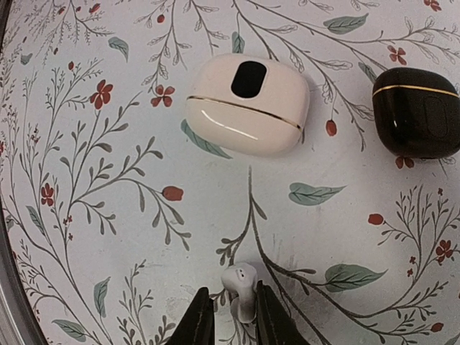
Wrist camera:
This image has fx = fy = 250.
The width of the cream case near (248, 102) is 0.050 metres.
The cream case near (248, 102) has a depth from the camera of 0.095 metres.
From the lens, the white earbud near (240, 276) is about 0.098 metres away.
